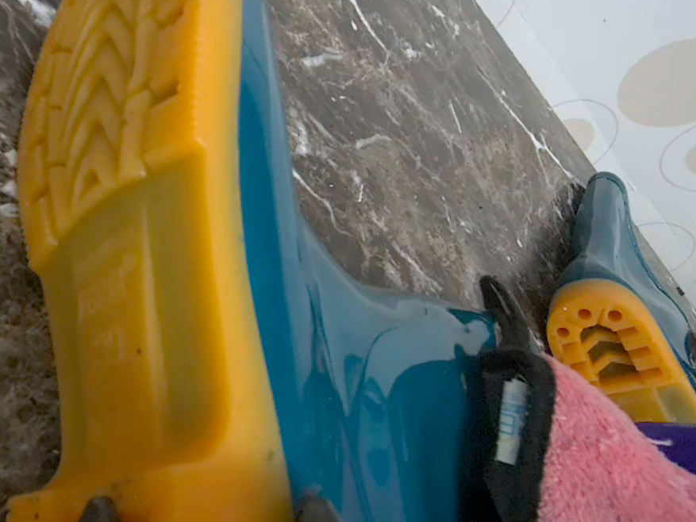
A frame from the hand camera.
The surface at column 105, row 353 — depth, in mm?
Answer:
approximately 104mm
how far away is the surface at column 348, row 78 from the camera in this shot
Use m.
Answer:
approximately 0.323m
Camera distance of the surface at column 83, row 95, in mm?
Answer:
approximately 117mm
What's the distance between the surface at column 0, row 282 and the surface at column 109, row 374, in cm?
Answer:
approximately 6.4cm
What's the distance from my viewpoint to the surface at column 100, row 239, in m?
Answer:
approximately 0.107m
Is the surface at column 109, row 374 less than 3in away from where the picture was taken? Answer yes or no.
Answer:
no
